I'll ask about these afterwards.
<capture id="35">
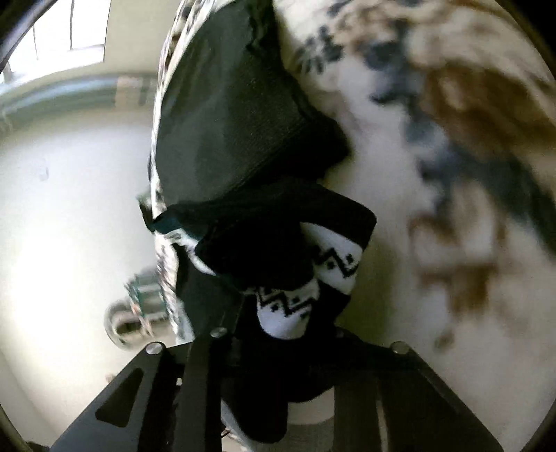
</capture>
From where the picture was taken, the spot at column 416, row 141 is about 8.0 cm away.
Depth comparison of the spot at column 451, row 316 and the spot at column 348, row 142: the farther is the spot at column 348, row 142.
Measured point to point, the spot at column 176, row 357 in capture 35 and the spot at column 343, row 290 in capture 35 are 7.6 cm apart.
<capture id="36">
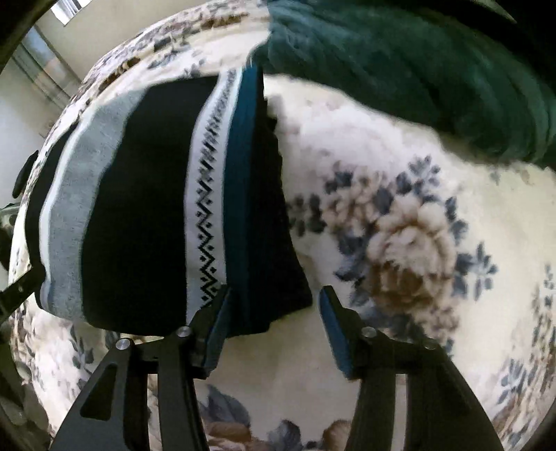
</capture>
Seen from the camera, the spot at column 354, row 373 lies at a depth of 6.1 cm.
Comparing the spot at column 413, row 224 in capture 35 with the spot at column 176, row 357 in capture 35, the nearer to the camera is the spot at column 176, row 357 in capture 35.
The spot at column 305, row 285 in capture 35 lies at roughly 8.1 cm from the camera.
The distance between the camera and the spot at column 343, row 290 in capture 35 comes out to 8.5 cm.
